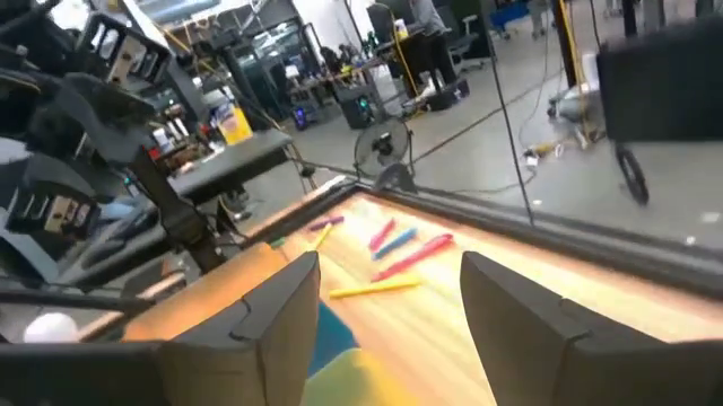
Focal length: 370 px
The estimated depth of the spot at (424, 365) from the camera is 37cm.
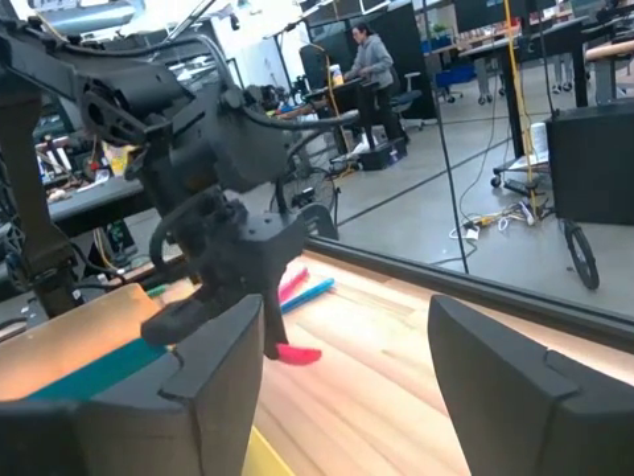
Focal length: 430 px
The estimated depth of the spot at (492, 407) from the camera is 8cm.
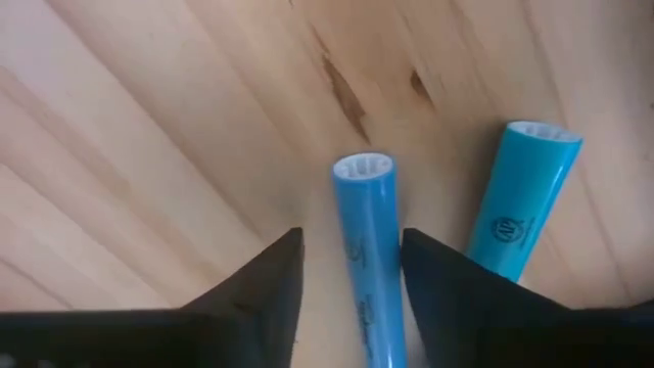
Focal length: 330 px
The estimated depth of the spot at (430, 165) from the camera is 10cm.
